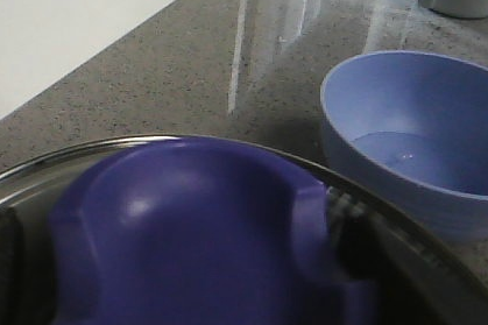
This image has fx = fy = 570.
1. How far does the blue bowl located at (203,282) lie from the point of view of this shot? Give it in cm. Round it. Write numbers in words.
Eleven centimetres
